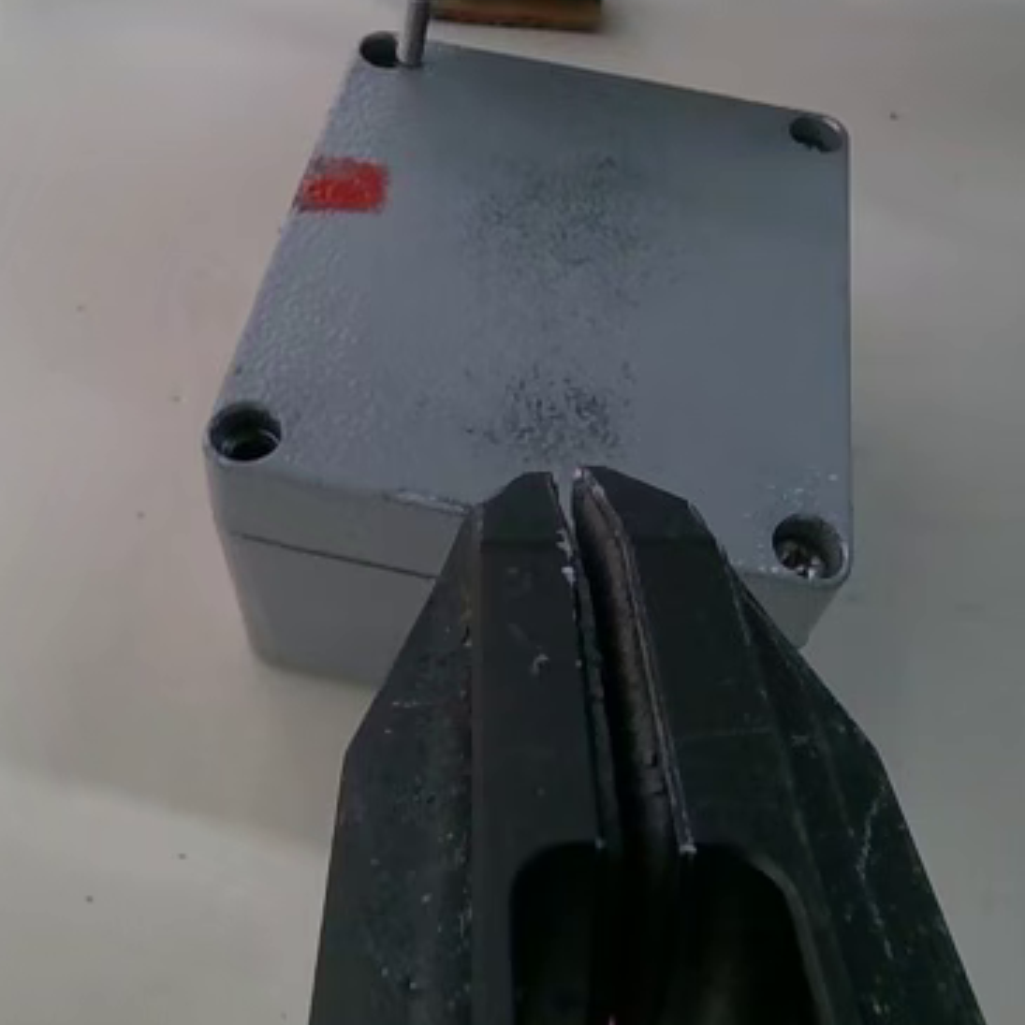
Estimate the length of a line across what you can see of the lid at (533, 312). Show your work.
True size ≈ 7.0 cm
Edge pixels: (256, 303), (845, 324)
Size in the image = √((845 − 256)² + (324 − 303)²) = 589 px
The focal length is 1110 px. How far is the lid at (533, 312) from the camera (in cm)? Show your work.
Depth = focal length × true size / size in the image = 1110 × 7.0 / 589 = 13.2 cm
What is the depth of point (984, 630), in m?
0.156
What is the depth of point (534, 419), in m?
0.121
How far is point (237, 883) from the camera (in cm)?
12.9
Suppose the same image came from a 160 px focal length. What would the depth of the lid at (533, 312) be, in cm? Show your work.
Depth = focal length × true size / size in the image = 160 × 7.0 / 589 = 1.9 cm
